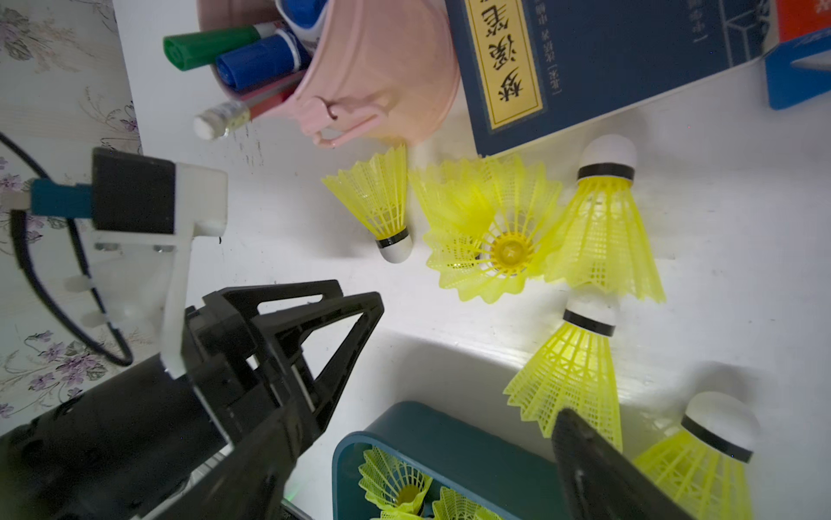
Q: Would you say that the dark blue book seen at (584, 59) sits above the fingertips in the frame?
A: yes
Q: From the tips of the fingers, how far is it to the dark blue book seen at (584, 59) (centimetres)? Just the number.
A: 18.3
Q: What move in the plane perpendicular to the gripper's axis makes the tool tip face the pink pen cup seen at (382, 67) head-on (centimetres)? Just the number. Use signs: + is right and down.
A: -1.8, -10.2
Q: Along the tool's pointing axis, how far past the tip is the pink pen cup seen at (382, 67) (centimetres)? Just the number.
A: 9.9
